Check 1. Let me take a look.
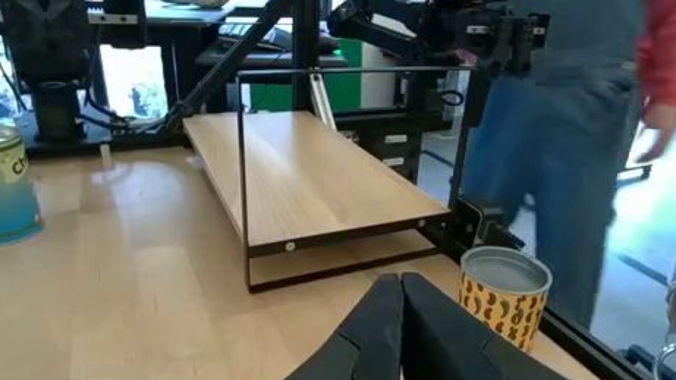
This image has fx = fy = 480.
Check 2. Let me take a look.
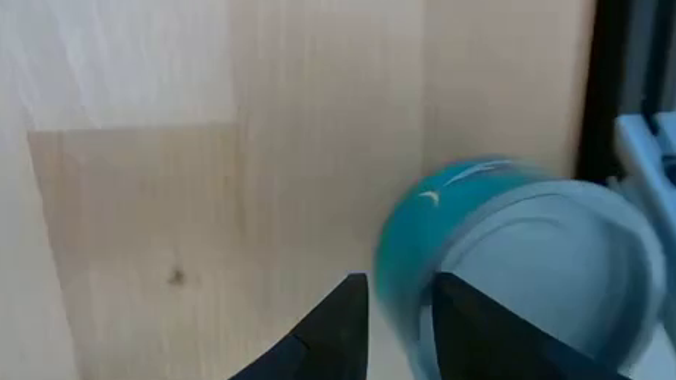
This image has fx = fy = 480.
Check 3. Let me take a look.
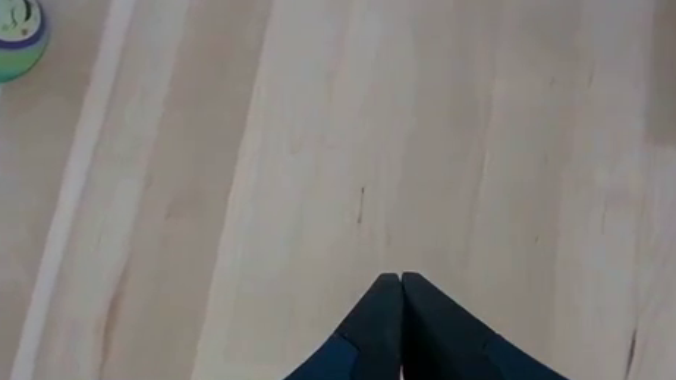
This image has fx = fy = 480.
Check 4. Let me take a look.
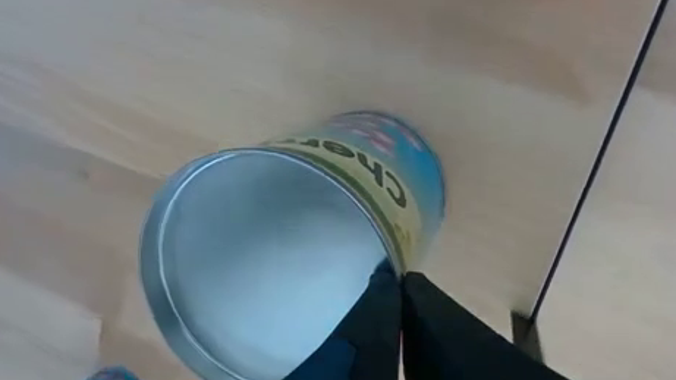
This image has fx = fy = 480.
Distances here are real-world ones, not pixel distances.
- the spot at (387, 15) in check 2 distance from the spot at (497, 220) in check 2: 2 inches
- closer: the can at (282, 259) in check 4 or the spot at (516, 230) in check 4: The can at (282, 259) in check 4
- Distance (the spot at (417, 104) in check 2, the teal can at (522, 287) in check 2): 2 inches
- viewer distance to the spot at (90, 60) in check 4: 10 inches
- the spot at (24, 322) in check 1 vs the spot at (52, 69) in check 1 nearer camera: The spot at (24, 322) in check 1
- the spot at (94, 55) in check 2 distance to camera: 4 inches
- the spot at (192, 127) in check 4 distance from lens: 9 inches
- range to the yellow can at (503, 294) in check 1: 12 inches
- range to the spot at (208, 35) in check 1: 46 inches
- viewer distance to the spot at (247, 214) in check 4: 5 inches
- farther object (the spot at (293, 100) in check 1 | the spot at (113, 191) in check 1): The spot at (293, 100) in check 1
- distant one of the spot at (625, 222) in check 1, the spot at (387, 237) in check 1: The spot at (625, 222) in check 1
